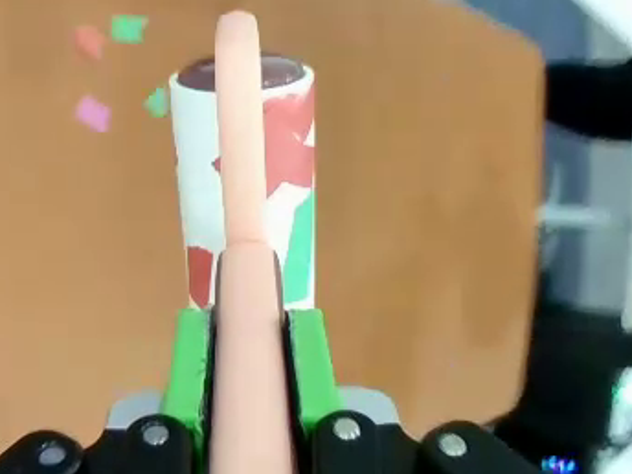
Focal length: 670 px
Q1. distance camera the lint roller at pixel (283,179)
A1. about 7.0 in

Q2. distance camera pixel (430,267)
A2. about 32.5 in

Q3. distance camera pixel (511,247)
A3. about 38.9 in

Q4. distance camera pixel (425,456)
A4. about 4.2 in

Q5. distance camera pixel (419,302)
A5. about 32.1 in

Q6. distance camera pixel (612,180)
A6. about 132.1 in

